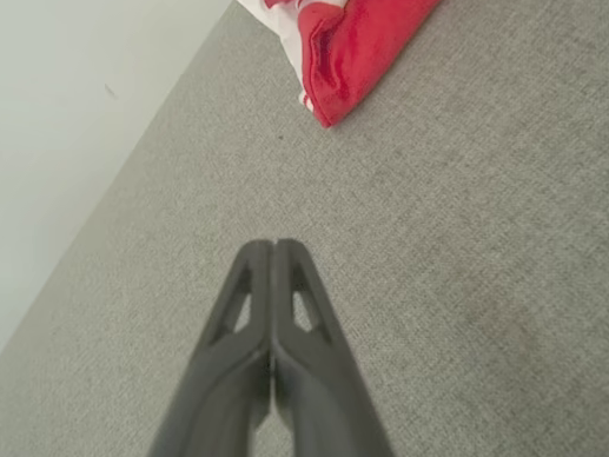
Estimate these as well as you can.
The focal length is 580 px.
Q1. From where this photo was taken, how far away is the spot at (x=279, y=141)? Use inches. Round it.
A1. 12 in

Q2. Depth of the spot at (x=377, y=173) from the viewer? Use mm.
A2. 250 mm

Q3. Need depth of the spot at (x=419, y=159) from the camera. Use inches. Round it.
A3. 9 in

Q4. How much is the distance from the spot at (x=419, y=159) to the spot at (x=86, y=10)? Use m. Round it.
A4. 0.40 m

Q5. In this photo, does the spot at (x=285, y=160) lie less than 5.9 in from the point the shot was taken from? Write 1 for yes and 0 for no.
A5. 0

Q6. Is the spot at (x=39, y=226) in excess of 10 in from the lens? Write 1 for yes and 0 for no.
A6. 1

